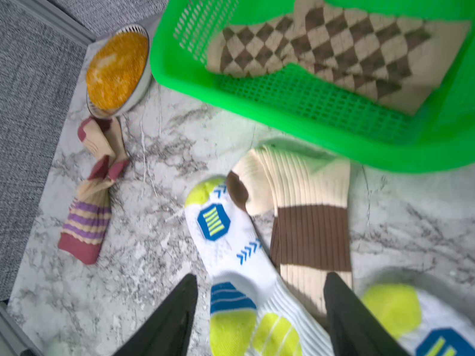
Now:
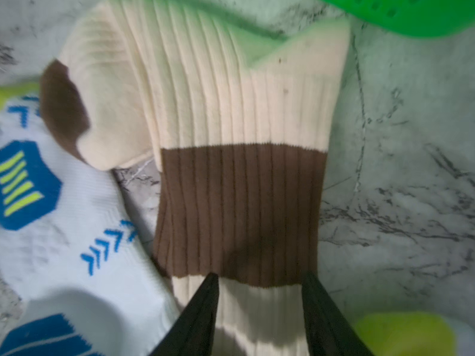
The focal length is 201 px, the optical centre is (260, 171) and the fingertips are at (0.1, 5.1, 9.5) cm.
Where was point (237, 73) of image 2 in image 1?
[307, 176]
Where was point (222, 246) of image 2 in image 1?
[303, 251]
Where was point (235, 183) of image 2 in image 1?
[308, 222]
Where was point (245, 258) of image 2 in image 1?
[314, 257]
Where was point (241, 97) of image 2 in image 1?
[308, 184]
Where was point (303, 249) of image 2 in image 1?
[341, 253]
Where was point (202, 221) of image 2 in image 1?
[293, 239]
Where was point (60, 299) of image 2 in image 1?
[227, 276]
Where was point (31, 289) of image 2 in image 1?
[214, 271]
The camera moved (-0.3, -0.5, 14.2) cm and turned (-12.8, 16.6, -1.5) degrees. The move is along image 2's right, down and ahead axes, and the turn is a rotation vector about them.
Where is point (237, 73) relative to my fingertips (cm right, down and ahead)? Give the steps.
In image 1: (307, 176)
Lens distortion: small, but non-square pixels can throw off triangulation
Estimated depth: about 9.7 cm
Right of the camera: about -1.1 cm
Down from the camera: about -4.4 cm
Offset = (right, down, depth) - fingertips = (-1.1, -4.4, 9.7) - (0.1, 5.1, 9.5) = (-1.2, -9.5, 0.2) cm
Would the fingertips close on that exact spot? no
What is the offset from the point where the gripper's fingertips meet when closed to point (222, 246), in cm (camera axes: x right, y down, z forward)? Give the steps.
In image 1: (303, 251)
Lens distortion: small, but non-square pixels can throw off triangulation
Estimated depth: about 10.3 cm
Right of the camera: about -2.0 cm
Down from the camera: about 3.6 cm
Offset = (right, down, depth) - fingertips = (-2.0, 3.6, 10.3) - (0.1, 5.1, 9.5) = (-2.1, -1.5, 0.8) cm
Would the fingertips close on that exact spot? maybe
